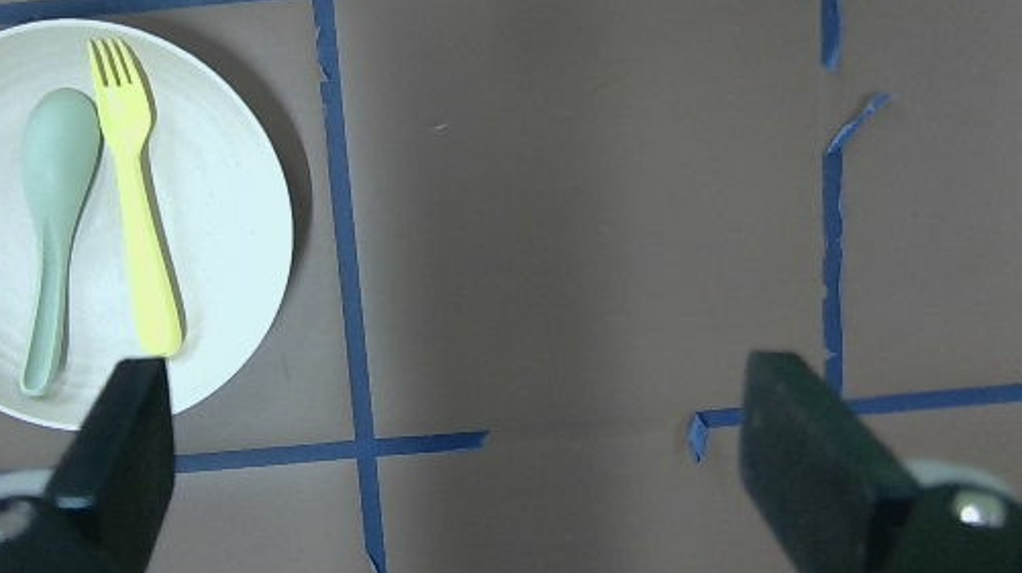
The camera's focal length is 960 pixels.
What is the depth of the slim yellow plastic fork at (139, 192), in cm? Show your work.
Actual span ≈ 15.5 cm
Edge pixels: (112, 39), (168, 356)
Span in the image = sqrt((168 - 112)^2 + (356 - 39)^2) = 322 px
Depth = focal length * actual span / span in the image = 960 * 15.5 / 322 = 46.2 cm
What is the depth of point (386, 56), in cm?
45.5
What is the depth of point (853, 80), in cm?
45.5
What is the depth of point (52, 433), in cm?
49.5
